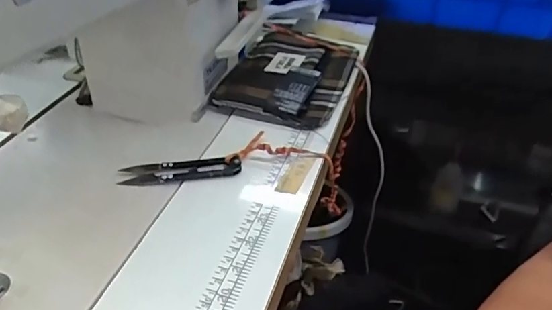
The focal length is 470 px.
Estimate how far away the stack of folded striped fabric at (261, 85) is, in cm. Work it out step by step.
Edge pixels: (230, 70), (339, 100)
Actual size ≈ 12.7 cm
Size in pixels = √((339 - 230)² + (100 - 70)²) = 113 px
Distance = focal length · actual size / size in pixels = 470 · 12.7 / 113 = 52.8 cm
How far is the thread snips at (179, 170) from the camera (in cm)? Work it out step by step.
Edge pixels: (117, 182), (241, 170)
Actual size ≈ 10.7 cm
Size in pixels = √((241 - 117)² + (182 - 170)²) = 125 px
Distance = focal length · actual size / size in pixels = 470 · 10.7 / 125 = 40.2 cm
